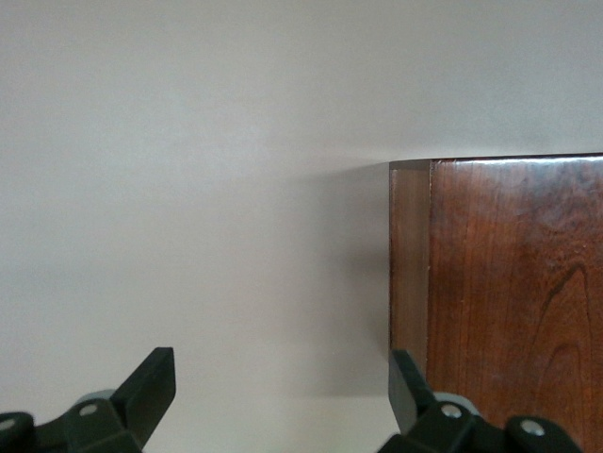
closer to viewer pixel (225, 58) vs pixel (433, 290):
Pixel (433, 290)
closer to viewer pixel (414, 413) vs pixel (293, 402):
Pixel (414, 413)
pixel (349, 342) camera distance:
62.9 centimeters
pixel (109, 307) z-depth:
63.2 centimeters
